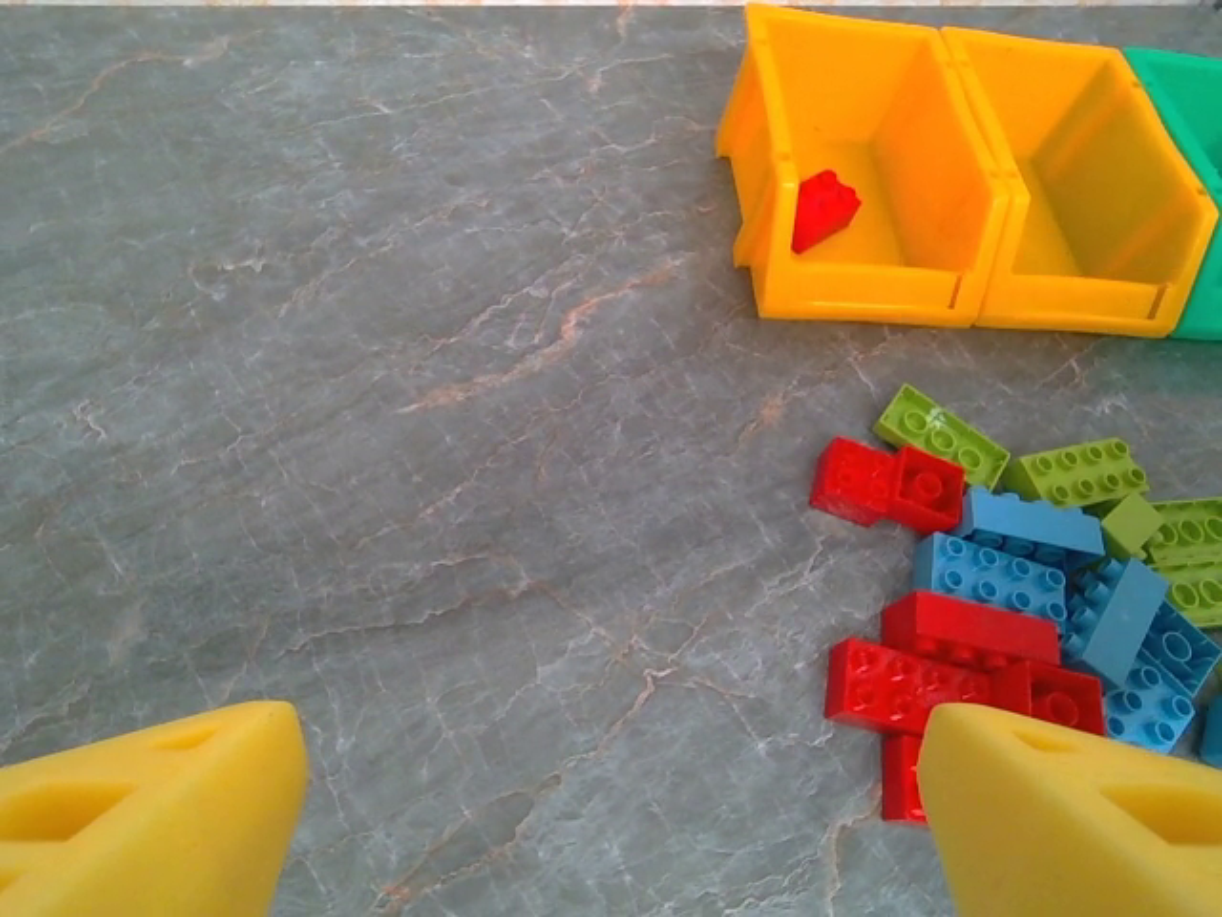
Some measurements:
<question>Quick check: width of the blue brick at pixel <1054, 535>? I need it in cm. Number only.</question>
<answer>2.7</answer>
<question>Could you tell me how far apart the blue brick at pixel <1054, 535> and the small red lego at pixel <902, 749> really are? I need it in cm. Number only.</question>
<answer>12.5</answer>
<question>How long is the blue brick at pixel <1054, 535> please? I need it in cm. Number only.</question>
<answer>6.7</answer>
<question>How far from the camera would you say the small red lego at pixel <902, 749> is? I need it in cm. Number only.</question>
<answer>30.0</answer>
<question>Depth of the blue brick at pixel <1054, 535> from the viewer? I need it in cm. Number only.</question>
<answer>34.0</answer>
